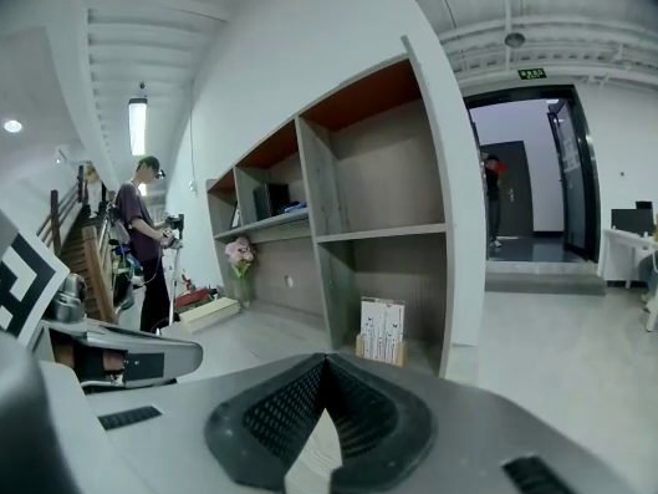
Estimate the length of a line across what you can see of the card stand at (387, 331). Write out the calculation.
Actual size ≈ 9.0 cm
Endpoints: (360, 328), (404, 333)
Size in the image = √((404 − 360)² + (333 − 328)²) = 44 px
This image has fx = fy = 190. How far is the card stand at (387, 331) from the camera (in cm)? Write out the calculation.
Distance = focal length × actual size ÷ size in the image = 190 × 9.0 ÷ 44 = 38.9 cm
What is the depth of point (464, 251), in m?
0.33
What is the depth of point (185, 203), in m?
1.82
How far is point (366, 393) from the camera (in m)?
0.07
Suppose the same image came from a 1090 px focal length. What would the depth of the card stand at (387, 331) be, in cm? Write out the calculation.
Distance = focal length × actual size ÷ size in the image = 1090 × 9.0 ÷ 44 = 223.0 cm
